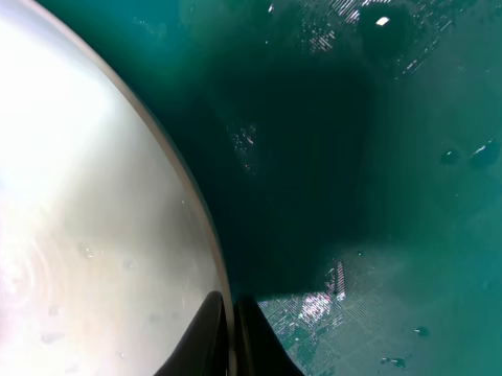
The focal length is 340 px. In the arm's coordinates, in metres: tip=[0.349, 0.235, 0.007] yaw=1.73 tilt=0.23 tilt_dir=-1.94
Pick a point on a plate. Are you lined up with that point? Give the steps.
Plate: pixel (35, 179)
Going straight down, the gripper lands at: (234, 293)
Offset right in the image ≈ -0.061 m
Offset up in the image ≈ 0.033 m
Image right, in the arm's axes = (cos(yaw), sin(yaw)) = (cos(1.73), sin(1.73)) = (-0.159, 0.987)
Image up, in the arm's axes = (-sin(yaw), cos(yaw)) = (-0.987, -0.159)
Move = offset right × image right + offset up × image up = -0.061 × (-0.159, 0.987) + 0.033 × (-0.987, -0.159) = (-0.023, -0.065) m
Goal = tip + move = (0.349, 0.235) + (-0.023, -0.065) = (0.326, 0.170) m
Length of the move = √((-0.023)² + (-0.065)²) = 0.069 m
Lined up (within 0.02 m)? 0.069 ≥ 0.02, so no
